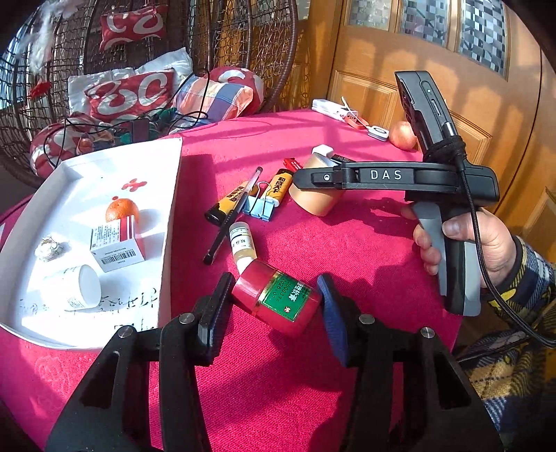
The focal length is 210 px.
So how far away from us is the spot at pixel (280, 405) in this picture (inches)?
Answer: about 4.2 in
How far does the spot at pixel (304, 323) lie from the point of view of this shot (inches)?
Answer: about 3.6 in
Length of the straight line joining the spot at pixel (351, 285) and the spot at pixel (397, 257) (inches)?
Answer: about 3.0 in
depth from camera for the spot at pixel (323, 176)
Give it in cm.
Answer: about 17.1 cm
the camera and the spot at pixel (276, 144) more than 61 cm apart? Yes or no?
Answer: no
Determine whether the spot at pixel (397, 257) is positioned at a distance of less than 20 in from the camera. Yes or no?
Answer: yes
